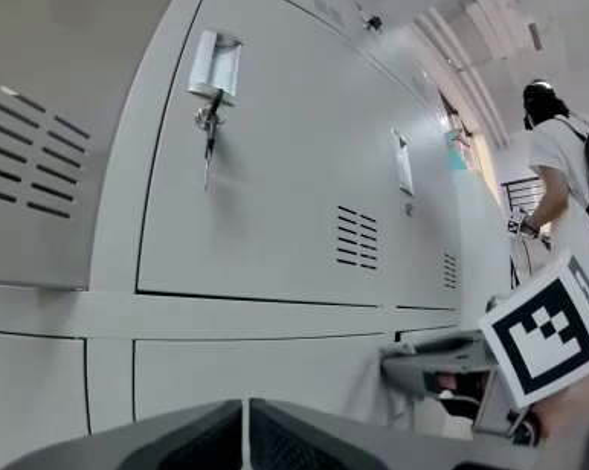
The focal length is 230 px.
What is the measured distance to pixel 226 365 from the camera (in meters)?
0.142

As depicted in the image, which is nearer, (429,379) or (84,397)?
(84,397)

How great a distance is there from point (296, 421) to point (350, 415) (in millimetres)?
193

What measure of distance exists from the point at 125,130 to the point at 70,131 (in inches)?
1.65

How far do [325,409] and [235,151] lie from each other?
25.2cm

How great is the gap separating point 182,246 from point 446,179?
0.569 m

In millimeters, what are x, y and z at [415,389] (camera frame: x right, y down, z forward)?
(121, 136, 179)

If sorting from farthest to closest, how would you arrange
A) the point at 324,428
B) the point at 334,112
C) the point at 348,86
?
the point at 348,86
the point at 334,112
the point at 324,428

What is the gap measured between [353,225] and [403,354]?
0.477 feet

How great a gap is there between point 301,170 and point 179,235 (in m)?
0.132

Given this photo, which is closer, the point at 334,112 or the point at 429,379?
the point at 429,379

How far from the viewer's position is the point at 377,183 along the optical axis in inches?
11.98

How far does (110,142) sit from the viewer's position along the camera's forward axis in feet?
0.421

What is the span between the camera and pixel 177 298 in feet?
0.438

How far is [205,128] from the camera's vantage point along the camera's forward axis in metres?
0.174

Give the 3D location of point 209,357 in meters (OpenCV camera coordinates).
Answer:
(-0.057, 0.084, 0.136)

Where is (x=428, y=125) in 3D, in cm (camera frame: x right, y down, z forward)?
(30.8, -25.7, 51.0)

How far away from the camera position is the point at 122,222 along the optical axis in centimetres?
12.4

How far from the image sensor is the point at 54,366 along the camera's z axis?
0.074 m

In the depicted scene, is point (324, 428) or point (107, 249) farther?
point (107, 249)

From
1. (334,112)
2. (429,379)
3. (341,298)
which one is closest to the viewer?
(429,379)

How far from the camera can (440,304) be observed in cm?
37.6

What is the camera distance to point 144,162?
5.53 inches
